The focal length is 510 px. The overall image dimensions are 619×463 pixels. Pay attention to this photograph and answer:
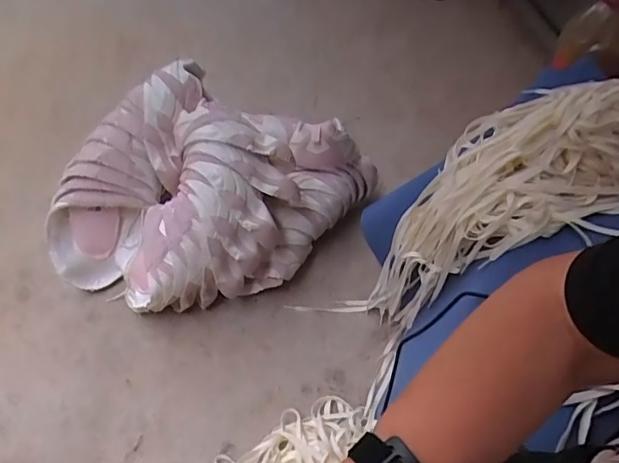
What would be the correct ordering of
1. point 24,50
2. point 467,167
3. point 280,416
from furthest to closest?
1. point 24,50
2. point 280,416
3. point 467,167

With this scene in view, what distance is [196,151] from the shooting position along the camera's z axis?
0.849 meters

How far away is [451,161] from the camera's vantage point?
2.356 ft

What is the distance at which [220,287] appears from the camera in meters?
0.849

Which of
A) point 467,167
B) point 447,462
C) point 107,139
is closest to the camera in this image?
point 447,462

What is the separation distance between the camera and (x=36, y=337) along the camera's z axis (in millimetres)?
883

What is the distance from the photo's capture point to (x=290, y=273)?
2.988 feet

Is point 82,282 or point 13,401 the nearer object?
point 13,401

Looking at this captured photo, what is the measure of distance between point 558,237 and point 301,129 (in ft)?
1.853

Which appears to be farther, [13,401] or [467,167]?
[13,401]

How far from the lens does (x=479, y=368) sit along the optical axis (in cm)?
29.1

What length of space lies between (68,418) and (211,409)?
0.221 metres

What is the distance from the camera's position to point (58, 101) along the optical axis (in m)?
1.544

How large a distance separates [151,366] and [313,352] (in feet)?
0.886

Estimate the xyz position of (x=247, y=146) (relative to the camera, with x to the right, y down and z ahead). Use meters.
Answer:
(-0.102, -0.140, 0.836)

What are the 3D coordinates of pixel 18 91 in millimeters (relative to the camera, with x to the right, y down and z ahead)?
(-856, -411, 1485)

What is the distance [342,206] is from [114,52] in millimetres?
1021

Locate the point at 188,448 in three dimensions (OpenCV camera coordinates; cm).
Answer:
(-18.1, 32.4, 75.6)

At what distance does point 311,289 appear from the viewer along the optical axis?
3.119 feet

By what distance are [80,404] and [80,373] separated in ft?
0.184

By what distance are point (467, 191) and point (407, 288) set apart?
9.35 inches

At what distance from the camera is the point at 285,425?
0.757m

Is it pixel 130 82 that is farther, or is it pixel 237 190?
pixel 130 82
